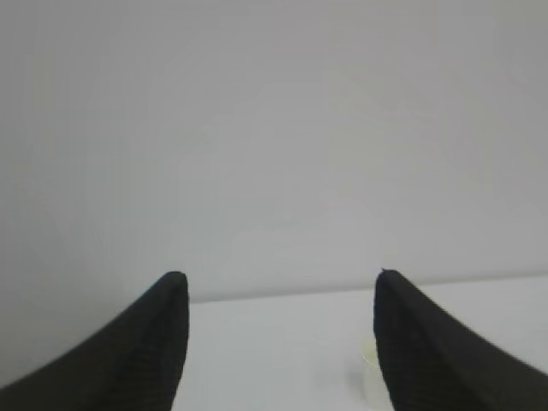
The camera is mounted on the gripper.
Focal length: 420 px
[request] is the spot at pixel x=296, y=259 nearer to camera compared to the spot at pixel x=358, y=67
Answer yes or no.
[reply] No
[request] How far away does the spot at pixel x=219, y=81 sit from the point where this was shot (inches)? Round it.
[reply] Around 22 inches.
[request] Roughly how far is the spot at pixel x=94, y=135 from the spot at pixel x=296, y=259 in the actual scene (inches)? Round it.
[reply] That's roughly 14 inches.
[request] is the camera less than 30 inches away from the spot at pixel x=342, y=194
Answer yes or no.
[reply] Yes
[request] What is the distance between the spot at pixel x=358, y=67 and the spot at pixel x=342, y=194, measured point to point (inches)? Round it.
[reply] Looks like 8 inches.
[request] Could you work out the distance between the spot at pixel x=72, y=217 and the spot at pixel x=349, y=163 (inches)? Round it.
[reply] Roughly 17 inches in a straight line.
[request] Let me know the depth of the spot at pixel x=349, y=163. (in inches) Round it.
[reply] 25 inches, roughly.
